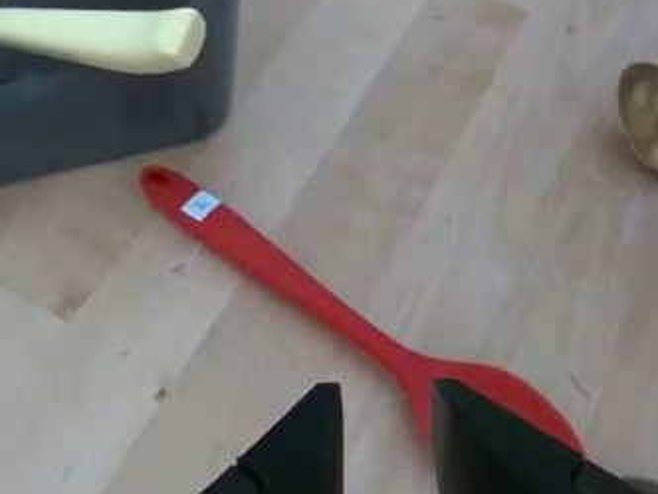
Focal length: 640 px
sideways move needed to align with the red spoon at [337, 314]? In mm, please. Looks like 5 millimetres to the left.
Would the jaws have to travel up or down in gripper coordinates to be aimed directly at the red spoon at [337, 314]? The gripper should go down.
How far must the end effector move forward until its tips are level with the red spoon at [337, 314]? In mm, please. 121 millimetres.
